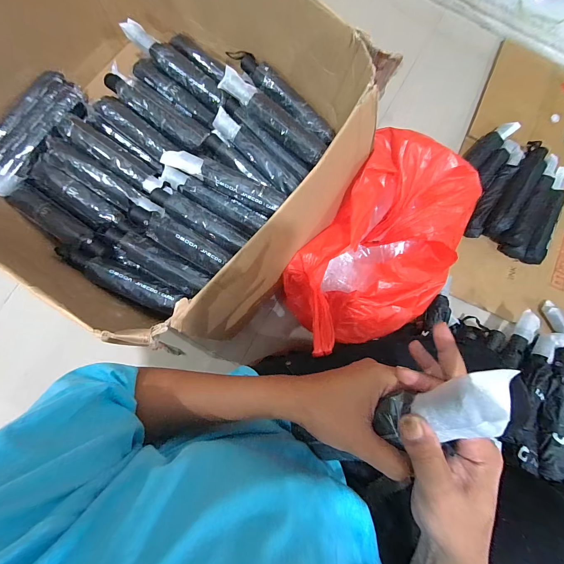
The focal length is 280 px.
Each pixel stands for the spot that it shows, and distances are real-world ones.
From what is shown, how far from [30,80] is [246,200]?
590 millimetres

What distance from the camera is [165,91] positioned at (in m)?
0.67

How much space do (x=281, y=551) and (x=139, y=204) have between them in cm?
59.8

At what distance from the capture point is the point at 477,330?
72.1 centimetres

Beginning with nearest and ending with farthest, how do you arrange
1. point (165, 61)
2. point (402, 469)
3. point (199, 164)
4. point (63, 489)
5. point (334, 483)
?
1. point (63, 489)
2. point (402, 469)
3. point (334, 483)
4. point (199, 164)
5. point (165, 61)

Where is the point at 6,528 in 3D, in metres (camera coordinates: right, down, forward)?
(-0.128, 0.114, 0.134)

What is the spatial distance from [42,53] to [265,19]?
518 millimetres

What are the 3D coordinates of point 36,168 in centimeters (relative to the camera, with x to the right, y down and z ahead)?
(-53.9, -25.0, 60.7)

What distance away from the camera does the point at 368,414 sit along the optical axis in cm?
26.2

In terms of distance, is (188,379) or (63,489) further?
(188,379)

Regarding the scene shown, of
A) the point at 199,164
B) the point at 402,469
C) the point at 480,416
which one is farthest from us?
the point at 199,164

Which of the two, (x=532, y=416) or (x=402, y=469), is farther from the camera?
(x=532, y=416)

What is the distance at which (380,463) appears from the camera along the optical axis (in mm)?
244

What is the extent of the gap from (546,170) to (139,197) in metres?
1.04

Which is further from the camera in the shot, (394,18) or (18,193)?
(394,18)

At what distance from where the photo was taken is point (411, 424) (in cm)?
22.0

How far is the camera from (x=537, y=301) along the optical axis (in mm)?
794

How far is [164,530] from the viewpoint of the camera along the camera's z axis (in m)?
0.17

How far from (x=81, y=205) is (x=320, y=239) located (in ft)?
1.69

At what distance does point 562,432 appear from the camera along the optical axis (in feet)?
2.00

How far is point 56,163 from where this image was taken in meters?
0.59

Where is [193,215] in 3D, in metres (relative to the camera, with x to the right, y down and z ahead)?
(-0.175, -0.134, 0.554)

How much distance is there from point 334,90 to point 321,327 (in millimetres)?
469
